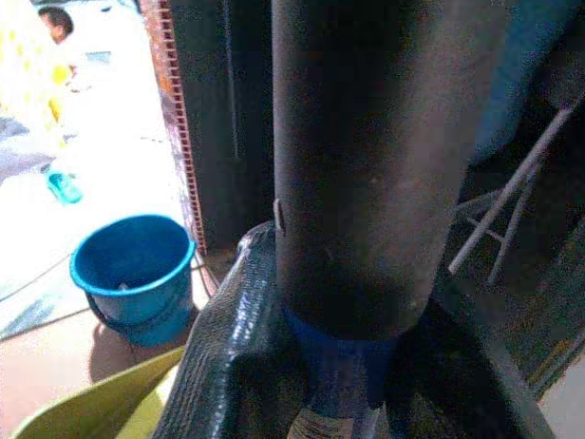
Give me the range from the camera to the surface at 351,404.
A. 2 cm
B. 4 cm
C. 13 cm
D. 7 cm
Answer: D.
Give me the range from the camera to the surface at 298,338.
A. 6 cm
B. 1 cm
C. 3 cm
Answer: A.
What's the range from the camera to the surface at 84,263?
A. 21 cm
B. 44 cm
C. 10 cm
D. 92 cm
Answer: D.
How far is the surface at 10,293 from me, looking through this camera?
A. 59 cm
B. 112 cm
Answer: B.
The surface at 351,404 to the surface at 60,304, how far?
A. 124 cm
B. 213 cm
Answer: A.
